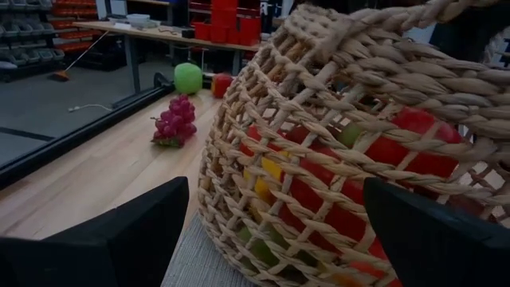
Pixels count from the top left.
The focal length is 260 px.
**Question:** Estimate the sideways and vertical offset of the tan wicker basket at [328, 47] from the gripper's line of sight. A rough figure will do.
**Answer:** Shift it 3 centimeters to the right and 6 centimeters up.

**Question:** Distance the end effector must still advance to come level with the tan wicker basket? A rough figure will do.
**Answer:** Close to 6 centimeters.

